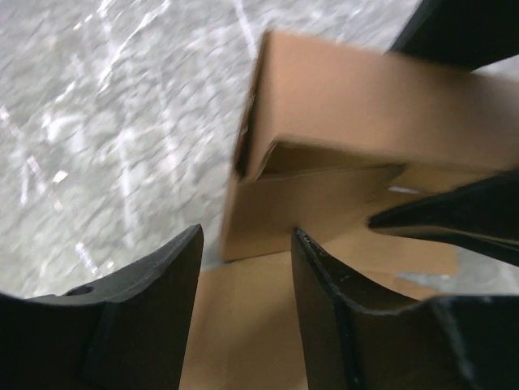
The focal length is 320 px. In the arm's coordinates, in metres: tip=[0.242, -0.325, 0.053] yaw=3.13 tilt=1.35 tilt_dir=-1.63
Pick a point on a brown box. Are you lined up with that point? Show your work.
Brown box: at (345, 122)
Going straight down, the gripper lands at: (245, 234)
Error right in the image ≈ 0.016 m
Error up in the image ≈ 0.010 m
Image right, in the arm's axes = (cos(yaw), sin(yaw)) = (cos(3.13), sin(3.13)) = (-1.000, 0.012)
Image up, in the arm's axes = (-sin(yaw), cos(yaw)) = (-0.012, -1.000)
Move = error right × image right + error up × image up = 0.016 × (-1.000, 0.012) + 0.010 × (-0.012, -1.000) = (-0.016, -0.010) m
New position = tip + move = (0.242, -0.325) + (-0.016, -0.010) = (0.226, -0.335) m
Distance to move = √((-0.016)² + (-0.010)²) = 0.019 m
Lined up (within 0.02 m)? 0.019 < 0.02, so yes
